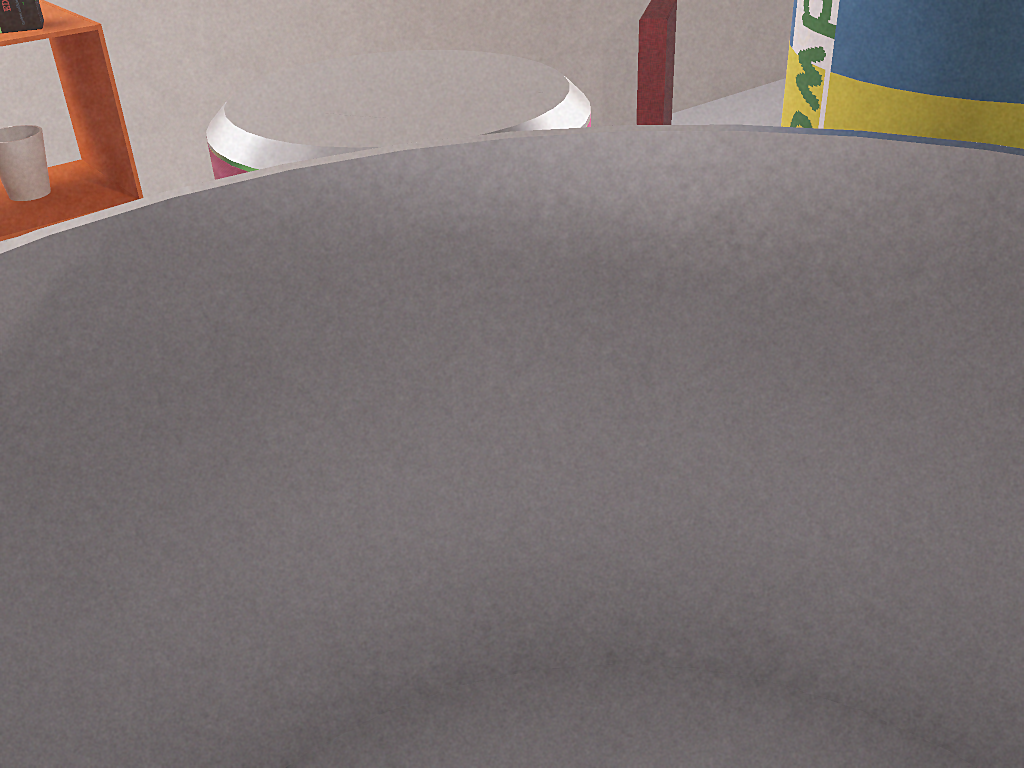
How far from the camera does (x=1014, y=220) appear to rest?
140 mm

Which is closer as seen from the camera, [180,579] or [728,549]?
[180,579]

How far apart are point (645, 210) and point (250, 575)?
0.289 feet

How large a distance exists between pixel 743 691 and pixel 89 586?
0.125 m

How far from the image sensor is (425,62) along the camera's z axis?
0.212 m

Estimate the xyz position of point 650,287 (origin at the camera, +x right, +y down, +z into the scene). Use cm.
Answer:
(2.3, -1.6, 16.4)

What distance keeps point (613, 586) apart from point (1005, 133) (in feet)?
0.345

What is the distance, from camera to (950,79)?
0.155 metres

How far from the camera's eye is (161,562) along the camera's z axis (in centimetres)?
15.4

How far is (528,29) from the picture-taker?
3.077 m

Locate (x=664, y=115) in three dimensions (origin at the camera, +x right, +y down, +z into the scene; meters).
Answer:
(0.400, -0.704, 2.632)

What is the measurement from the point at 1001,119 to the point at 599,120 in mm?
3380

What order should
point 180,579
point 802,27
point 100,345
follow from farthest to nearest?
point 802,27, point 180,579, point 100,345

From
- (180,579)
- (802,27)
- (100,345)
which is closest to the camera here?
(100,345)

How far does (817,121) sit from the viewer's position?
177mm

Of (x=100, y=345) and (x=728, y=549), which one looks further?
(x=728, y=549)

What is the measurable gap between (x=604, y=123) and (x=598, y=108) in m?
0.064

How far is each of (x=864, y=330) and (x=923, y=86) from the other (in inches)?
1.55

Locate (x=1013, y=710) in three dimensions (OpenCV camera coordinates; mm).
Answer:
(86, 56, 173)

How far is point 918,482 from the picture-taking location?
167 millimetres

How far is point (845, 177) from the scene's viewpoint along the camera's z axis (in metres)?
0.149

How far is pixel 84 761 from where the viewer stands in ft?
0.497

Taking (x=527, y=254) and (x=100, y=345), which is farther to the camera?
(x=527, y=254)
